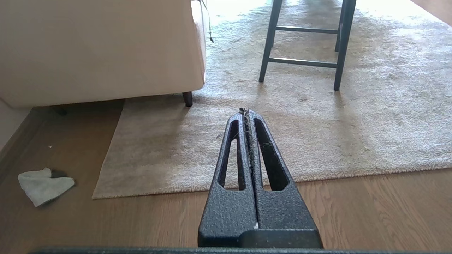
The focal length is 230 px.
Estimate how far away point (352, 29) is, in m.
1.45
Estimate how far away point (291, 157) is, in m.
0.87
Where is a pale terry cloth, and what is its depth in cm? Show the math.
Pixel: (43, 188)
Edge pixels: (41, 170), (54, 198)
Span in the image = √((54 − 41)² + (198 − 170)²) = 31 px
Physical span ≈ 12.1 cm
Depth = focal length × physical span ÷ span in the image = 230 × 12.1 ÷ 31 = 89.8 cm
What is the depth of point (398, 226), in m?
0.69
